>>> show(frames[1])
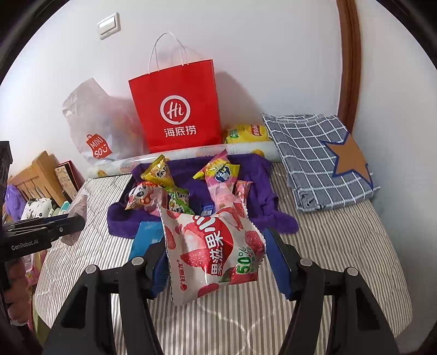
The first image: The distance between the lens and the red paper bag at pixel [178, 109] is 40 cm.
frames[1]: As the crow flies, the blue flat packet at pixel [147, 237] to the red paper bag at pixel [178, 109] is 33 cm.
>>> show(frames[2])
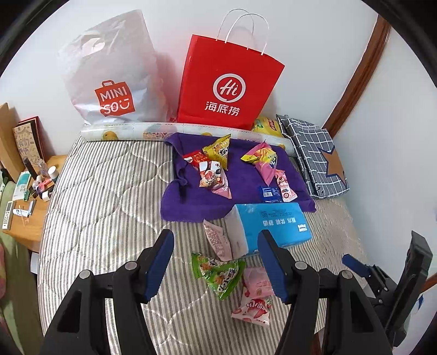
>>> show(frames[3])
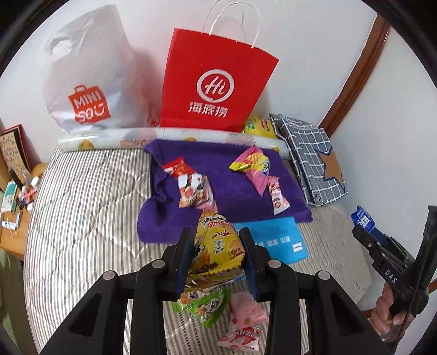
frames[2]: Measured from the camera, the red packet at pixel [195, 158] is 36 cm away.
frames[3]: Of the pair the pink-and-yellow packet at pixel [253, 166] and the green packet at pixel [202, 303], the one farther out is the pink-and-yellow packet.
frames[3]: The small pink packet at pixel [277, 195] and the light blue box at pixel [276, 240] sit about 14 cm from each other.
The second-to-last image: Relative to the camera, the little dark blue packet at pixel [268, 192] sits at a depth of 38 cm.
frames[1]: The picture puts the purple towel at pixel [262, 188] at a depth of 34 cm.
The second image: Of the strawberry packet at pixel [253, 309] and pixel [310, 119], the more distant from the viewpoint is pixel [310, 119].
